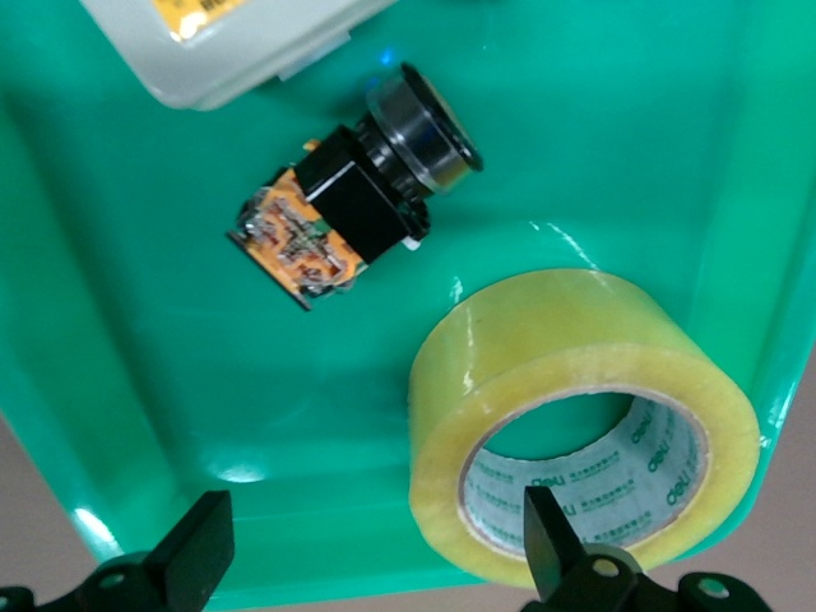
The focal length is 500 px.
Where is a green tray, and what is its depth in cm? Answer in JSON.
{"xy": [644, 128], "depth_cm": 14.7}
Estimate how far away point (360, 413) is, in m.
0.199
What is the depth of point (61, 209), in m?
0.152
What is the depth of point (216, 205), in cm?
15.4
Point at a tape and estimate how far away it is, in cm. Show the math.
Location: (542, 338)
Endpoints: (412, 447), (745, 397)
Span in pixels = √((745 − 412)² + (447 − 397)²) = 337 px
True span ≈ 10.0 cm
Distance from the camera = focal length × true span ÷ span in pixels = 500 × 10.0 ÷ 337 = 14.8 cm
